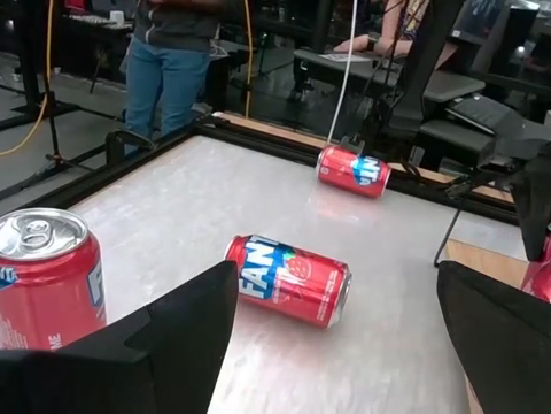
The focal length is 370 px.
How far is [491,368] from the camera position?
7.7cm

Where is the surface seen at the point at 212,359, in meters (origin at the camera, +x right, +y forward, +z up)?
(-0.014, 0.086, -0.035)

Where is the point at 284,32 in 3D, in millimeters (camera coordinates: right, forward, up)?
(80, 3246, 1517)

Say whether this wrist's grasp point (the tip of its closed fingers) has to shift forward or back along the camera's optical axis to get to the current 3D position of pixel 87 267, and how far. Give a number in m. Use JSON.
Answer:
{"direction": "forward", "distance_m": 0.132}

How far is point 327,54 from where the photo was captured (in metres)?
1.085

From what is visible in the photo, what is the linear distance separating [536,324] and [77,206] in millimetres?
510

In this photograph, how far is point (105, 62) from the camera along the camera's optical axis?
3472 mm

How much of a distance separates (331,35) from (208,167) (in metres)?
0.707

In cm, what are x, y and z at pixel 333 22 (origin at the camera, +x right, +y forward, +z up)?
(17.7, 111.4, 55.7)

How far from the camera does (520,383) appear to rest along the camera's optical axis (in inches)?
2.68

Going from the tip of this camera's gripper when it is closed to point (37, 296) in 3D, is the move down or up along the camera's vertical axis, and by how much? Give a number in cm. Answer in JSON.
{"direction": "down", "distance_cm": 3.1}

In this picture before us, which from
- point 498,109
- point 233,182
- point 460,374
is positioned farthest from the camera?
point 498,109

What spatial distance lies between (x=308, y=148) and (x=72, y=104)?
9.412ft

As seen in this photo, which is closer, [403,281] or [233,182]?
[403,281]

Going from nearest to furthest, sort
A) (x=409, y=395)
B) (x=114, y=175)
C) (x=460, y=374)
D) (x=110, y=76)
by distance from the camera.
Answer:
(x=409, y=395), (x=460, y=374), (x=114, y=175), (x=110, y=76)

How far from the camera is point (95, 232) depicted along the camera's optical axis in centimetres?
44.2

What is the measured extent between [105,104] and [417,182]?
121.01 inches

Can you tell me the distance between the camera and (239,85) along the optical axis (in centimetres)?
293.8

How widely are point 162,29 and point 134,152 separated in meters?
1.226

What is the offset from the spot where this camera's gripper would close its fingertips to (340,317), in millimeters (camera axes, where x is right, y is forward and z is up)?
(51, 279, -97)

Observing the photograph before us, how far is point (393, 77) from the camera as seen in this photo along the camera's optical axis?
3.097 ft

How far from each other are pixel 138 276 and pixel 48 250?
17.3cm

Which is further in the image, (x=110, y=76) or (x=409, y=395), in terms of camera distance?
(x=110, y=76)

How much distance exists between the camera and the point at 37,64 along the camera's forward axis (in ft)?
8.484

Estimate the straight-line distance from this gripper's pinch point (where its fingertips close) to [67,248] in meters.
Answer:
0.188

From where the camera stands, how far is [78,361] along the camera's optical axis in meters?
0.044

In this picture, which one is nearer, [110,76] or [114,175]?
[114,175]
